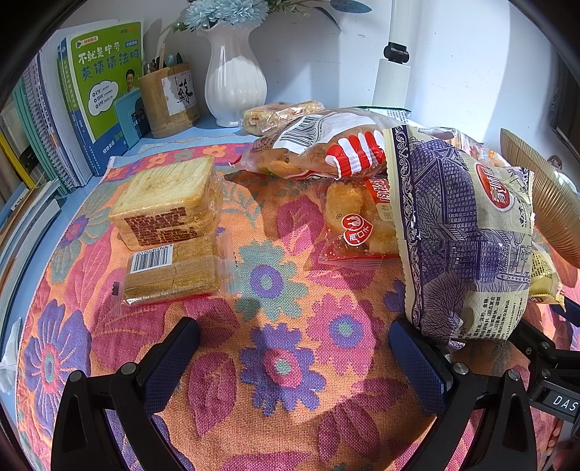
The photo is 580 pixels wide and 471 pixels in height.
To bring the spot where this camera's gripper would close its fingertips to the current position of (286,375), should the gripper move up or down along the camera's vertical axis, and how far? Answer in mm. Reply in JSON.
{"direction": "down", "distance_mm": 21}

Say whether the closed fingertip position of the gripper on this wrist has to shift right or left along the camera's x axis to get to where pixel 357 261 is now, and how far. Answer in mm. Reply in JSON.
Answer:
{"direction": "right", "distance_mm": 39}

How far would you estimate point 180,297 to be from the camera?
11.2cm

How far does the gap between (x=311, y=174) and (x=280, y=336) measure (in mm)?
89

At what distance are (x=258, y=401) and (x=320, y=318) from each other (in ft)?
0.17

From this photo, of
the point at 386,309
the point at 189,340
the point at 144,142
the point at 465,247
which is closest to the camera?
the point at 465,247

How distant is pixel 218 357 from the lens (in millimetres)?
96

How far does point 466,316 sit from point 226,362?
0.11 meters

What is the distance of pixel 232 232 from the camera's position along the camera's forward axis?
145 mm

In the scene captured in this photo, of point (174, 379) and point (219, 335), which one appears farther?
point (219, 335)

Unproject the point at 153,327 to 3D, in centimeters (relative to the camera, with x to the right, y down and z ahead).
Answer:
(-7.7, 4.1, 10.3)

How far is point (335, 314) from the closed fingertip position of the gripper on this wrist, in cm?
3.0

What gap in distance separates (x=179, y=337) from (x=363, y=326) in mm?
89

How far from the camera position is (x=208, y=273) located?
0.374 ft

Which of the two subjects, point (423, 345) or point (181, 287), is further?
point (181, 287)

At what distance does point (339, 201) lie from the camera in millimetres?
124

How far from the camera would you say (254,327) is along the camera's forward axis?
106 mm

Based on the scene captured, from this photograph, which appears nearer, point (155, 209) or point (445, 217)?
point (445, 217)

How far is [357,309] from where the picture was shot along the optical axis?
112 mm

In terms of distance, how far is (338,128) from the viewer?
102mm

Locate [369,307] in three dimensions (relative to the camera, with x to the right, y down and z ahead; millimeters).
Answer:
(42, 28, 113)

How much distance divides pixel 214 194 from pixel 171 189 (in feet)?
0.10

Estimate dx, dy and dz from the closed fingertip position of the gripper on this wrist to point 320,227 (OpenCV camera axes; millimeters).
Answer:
(19, -53, 17)

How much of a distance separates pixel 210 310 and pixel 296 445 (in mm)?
81

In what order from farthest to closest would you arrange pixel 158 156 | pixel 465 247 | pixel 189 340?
1. pixel 158 156
2. pixel 189 340
3. pixel 465 247

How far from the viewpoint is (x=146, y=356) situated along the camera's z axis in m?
0.07

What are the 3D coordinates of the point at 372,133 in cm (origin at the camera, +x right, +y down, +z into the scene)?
(4.5, -6.8, 10.6)
